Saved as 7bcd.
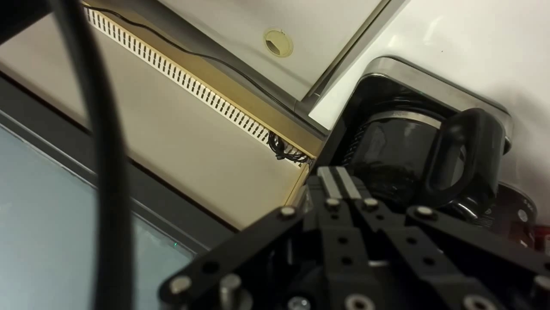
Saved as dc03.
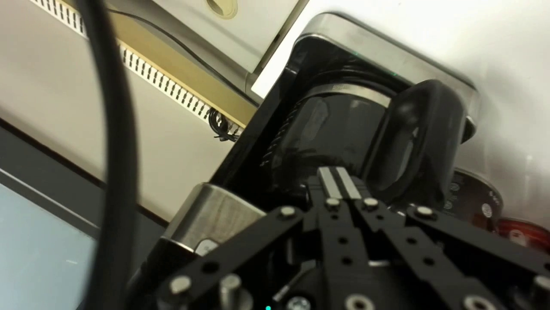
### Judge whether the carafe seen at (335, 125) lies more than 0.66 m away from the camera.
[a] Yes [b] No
b

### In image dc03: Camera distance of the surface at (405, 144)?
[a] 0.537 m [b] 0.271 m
b

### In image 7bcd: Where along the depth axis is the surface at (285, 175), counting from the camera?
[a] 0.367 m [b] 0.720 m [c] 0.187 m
b

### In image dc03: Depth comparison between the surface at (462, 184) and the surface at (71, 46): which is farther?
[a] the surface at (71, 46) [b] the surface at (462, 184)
a

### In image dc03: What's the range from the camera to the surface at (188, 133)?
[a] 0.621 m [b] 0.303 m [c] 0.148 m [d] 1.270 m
a

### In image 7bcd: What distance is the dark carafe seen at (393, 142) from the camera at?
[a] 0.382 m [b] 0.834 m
a

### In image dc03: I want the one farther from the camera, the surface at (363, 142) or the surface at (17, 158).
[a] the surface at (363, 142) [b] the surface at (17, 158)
b

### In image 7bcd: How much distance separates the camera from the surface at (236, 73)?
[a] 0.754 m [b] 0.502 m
a

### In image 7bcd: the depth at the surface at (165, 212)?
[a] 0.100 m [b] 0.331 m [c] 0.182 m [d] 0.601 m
d

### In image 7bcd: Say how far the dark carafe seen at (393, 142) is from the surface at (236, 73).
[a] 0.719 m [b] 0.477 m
b

